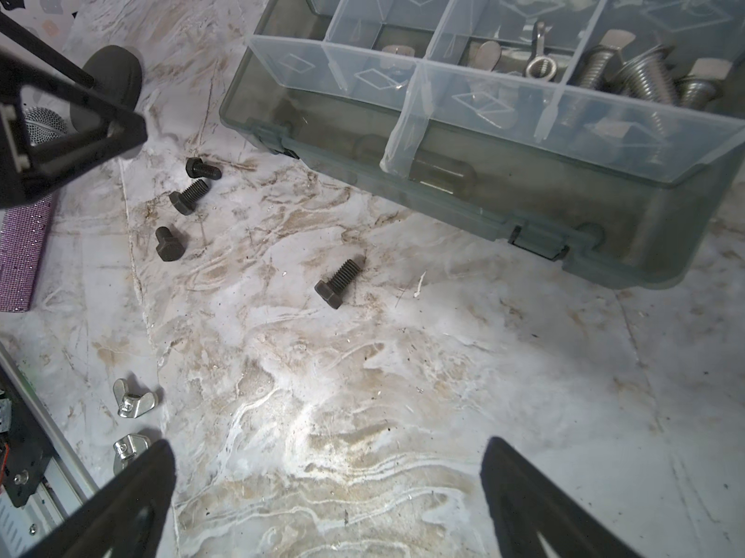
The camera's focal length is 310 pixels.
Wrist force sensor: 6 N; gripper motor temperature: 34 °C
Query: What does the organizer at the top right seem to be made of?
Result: Translucent plastic
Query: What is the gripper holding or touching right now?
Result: Nothing
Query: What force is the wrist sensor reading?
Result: 6 N
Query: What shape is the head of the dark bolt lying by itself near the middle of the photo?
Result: Its head is hexagonal.
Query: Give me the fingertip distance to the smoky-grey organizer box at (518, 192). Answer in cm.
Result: 19.3 centimetres
